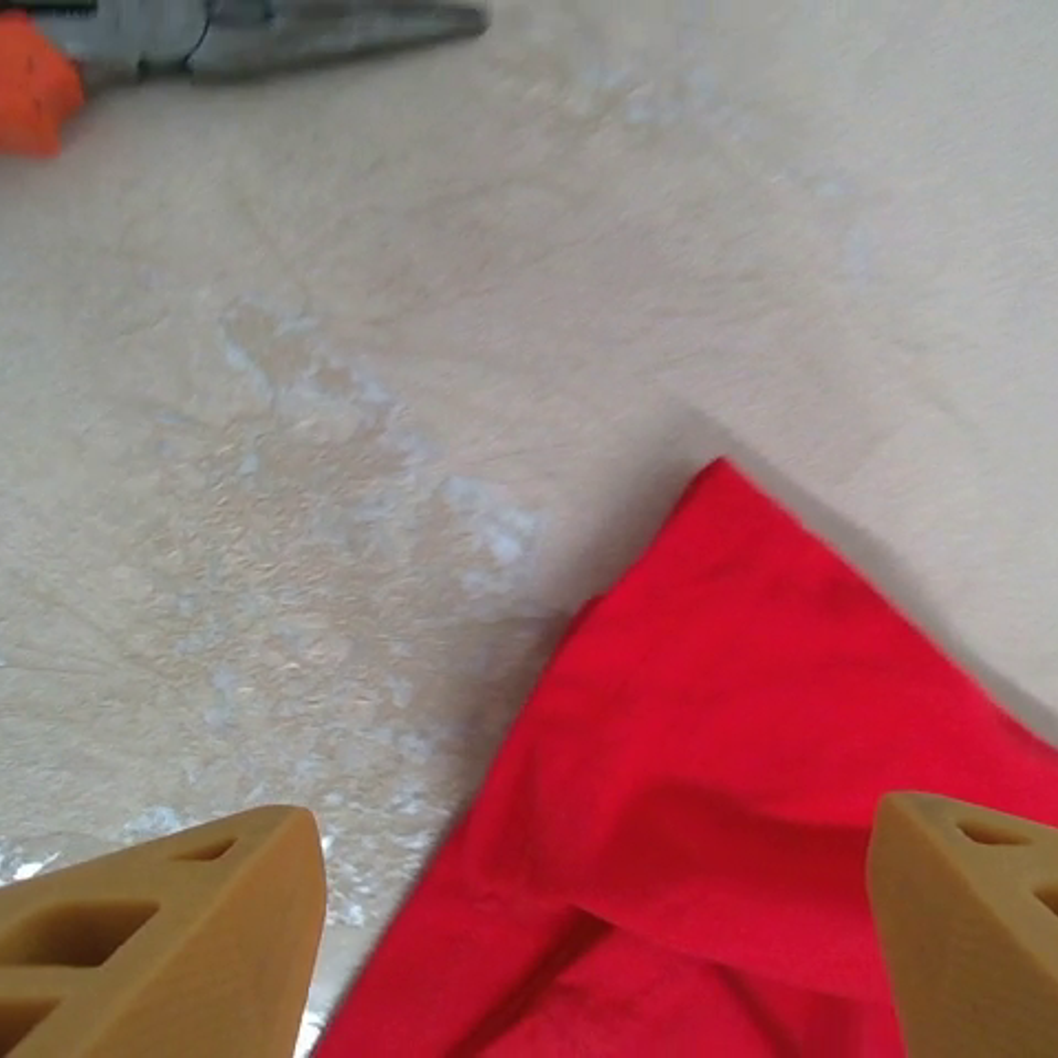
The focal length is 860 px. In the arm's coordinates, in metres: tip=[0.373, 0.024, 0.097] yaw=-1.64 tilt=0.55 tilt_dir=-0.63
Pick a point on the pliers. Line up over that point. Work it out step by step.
Pliers: pixel (150, 40)
Spot straight below the gripper: (462, 697)
Error right in the picture ≈ -0.055 m
Error up in the picture ≈ 0.113 m
Picture right, in the arm's axes = (cos(yaw), sin(yaw)) = (cos(-1.64), sin(-1.64)) = (-0.069, -0.998)
Picture up, in the arm's axes = (-sin(yaw), cos(yaw)) = (0.998, -0.069)
Move = error right × picture right + error up × picture up = -0.055 × (-0.069, -0.998) + 0.113 × (0.998, -0.069) = (0.117, 0.047) m
Goal = tip + move = (0.373, 0.024) + (0.117, 0.047) = (0.490, 0.071) m
Length of the move = √(0.117² + 0.047²) = 0.126 m
Lined up to begin with (within 0.02 m)? 0.126 ≥ 0.02, so no
